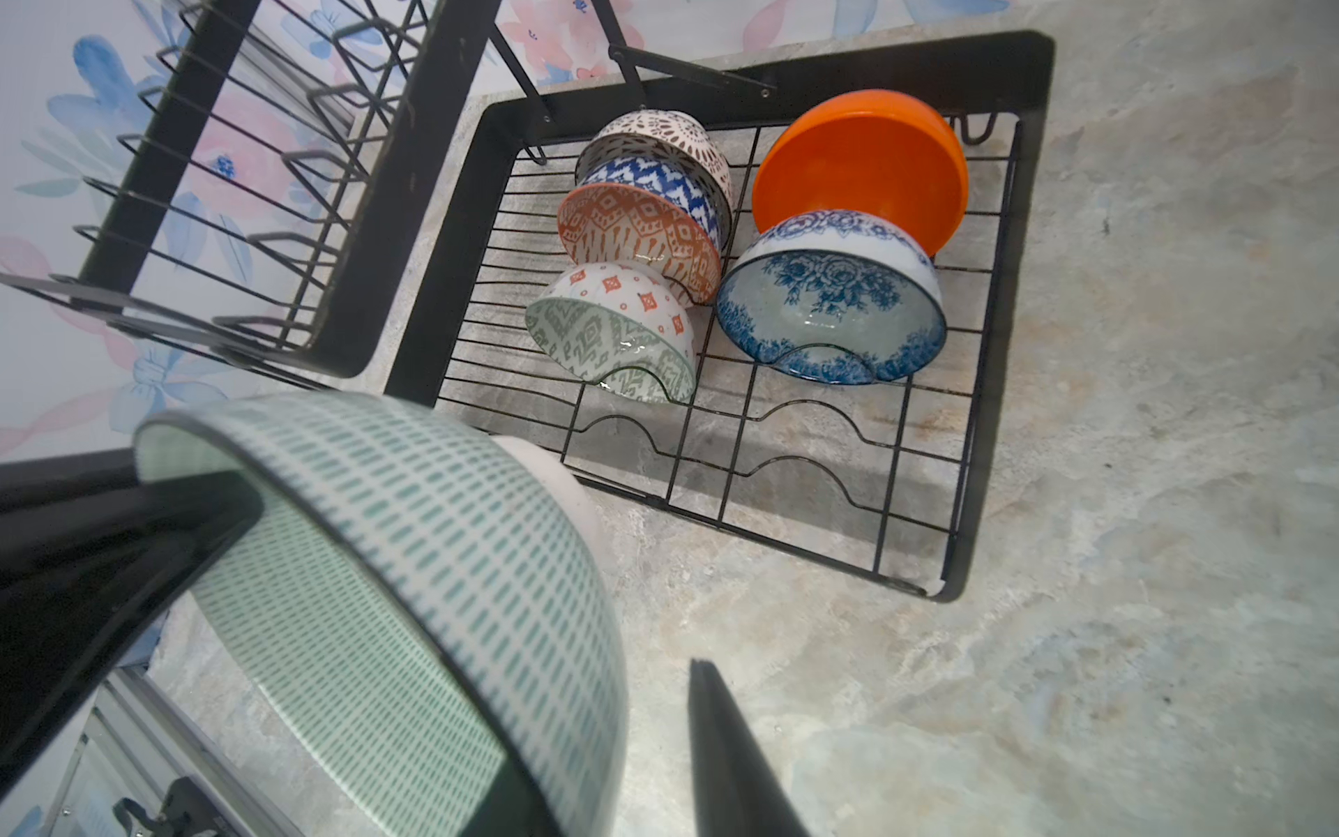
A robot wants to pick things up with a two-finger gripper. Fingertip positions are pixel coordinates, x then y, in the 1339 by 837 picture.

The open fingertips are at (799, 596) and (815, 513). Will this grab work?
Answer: Yes

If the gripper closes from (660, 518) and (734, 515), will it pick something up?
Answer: No

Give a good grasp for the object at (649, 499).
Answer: [[750, 557], [761, 515]]

